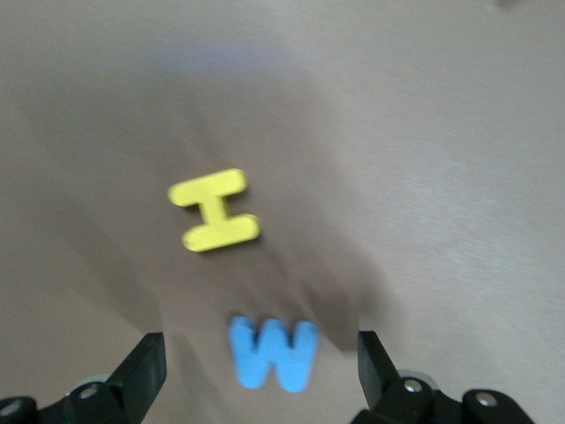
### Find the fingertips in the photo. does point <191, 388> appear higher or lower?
lower

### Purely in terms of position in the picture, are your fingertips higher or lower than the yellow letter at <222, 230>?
lower

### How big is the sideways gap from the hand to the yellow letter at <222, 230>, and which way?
1.5 centimeters left

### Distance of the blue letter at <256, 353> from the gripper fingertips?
1.0 centimeters

